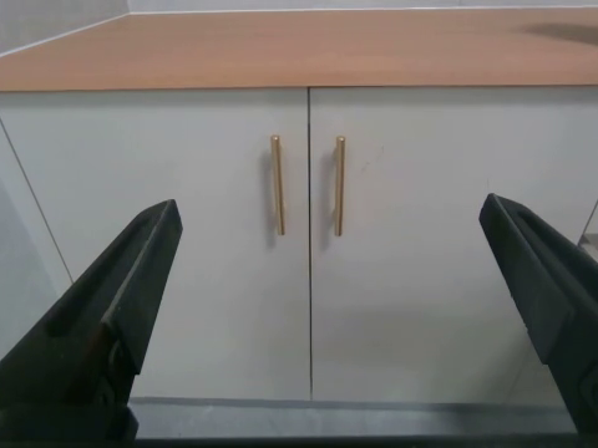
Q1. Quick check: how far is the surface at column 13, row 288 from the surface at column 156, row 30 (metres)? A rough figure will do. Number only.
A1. 0.51

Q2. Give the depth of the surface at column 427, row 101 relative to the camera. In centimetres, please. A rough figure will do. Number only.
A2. 49

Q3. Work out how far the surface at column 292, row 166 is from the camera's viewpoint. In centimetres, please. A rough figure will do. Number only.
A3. 55

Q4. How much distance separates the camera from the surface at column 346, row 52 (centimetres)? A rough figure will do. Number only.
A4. 56

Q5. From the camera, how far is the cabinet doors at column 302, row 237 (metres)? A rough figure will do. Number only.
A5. 0.62

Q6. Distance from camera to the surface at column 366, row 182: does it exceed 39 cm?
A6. Yes

